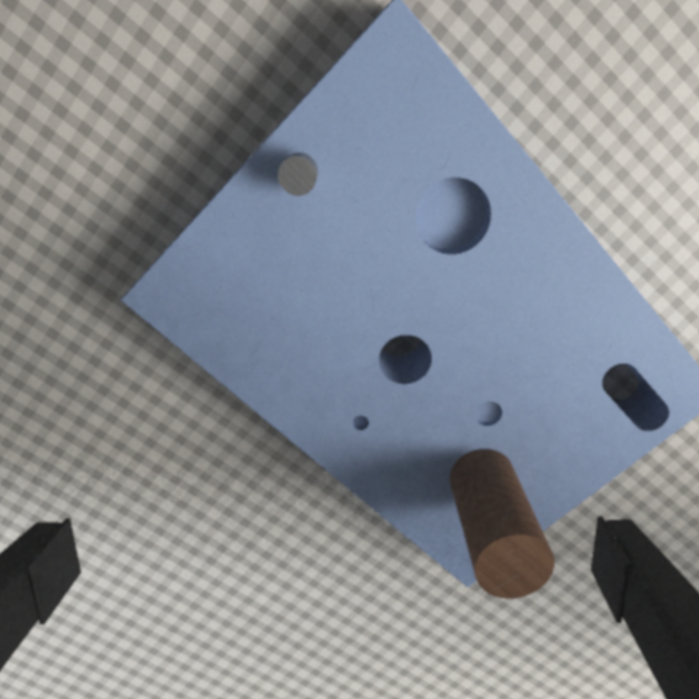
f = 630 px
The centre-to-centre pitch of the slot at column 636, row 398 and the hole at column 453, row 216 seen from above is 9 cm.
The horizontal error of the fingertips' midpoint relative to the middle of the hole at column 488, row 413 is 6 cm.
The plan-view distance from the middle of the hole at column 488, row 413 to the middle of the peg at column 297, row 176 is 10 cm.
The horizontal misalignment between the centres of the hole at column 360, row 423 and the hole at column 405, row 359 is 3 cm.
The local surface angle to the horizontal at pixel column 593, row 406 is 0 deg.
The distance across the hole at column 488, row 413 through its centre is 1 cm.
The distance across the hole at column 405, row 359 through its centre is 2 cm.
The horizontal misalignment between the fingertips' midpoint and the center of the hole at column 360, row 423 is 2 cm.
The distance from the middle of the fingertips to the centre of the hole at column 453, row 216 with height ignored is 6 cm.
